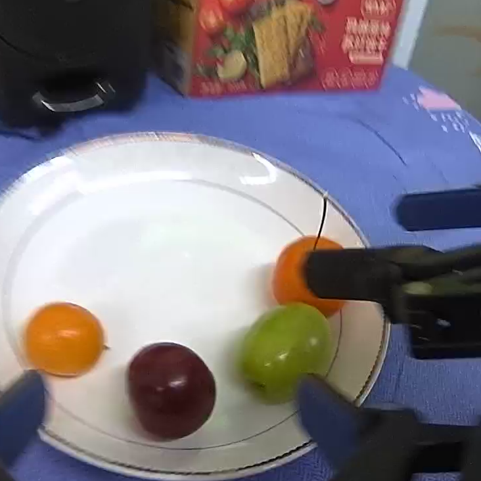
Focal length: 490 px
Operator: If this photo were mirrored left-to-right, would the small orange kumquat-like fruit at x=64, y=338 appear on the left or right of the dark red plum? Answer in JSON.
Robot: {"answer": "right"}
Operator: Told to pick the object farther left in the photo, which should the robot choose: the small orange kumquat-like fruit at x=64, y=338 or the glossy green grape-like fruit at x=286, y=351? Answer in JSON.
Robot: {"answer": "the small orange kumquat-like fruit"}
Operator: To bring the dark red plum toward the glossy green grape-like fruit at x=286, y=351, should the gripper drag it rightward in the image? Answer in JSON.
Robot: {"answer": "yes"}
